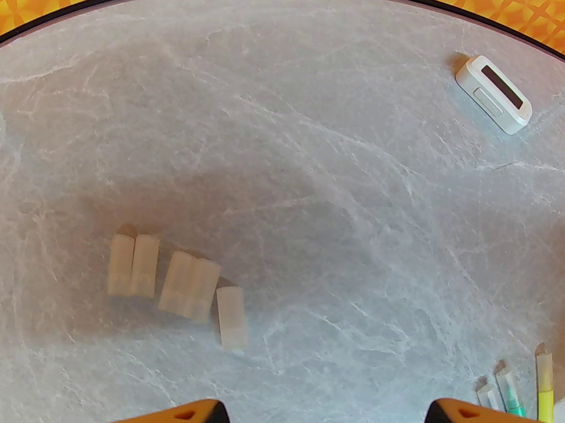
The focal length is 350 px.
**Question:** The white digital timer at column 480, row 78 — how much sideways and how much up or down to line up?
a. 18 centimetres to the right, 10 centimetres up
b. 18 centimetres to the left, 10 centimetres up
c. 18 centimetres to the left, 10 centimetres down
d. 18 centimetres to the right, 10 centimetres down
**Answer:** a

**Question:** Tell me the along-axis distance from the gripper's tips to the white digital timer at column 480, row 78.
a. 26 centimetres
b. 13 centimetres
c. 19 centimetres
d. 36 centimetres
**Answer:** a

